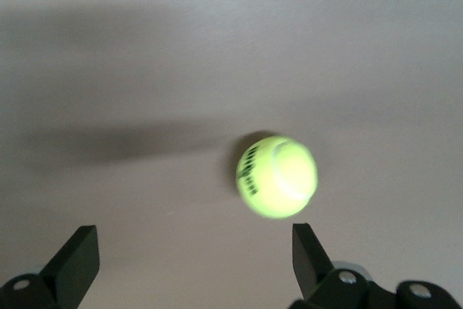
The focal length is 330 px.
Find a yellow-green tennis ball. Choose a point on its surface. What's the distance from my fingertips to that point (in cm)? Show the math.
Where the fingertips would meet: pixel (195, 230), depth ≈ 16.4 cm
Yellow-green tennis ball: pixel (277, 173), depth ≈ 26.1 cm
Ahead = object depth - fingertip depth = 26.1 - 16.4 = 9.7 cm
Right of the fingertips ≈ 5.8 cm
Down from the fingertips ≈ -1.0 cm
Total distance = sqrt(ahead^2 + right^2 + down^2) = sqrt(9.7^2 + 5.8^2 + (-1.0)^2) = 11.3 cm
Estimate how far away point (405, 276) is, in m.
0.395
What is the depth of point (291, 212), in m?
0.272
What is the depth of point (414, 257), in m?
0.388
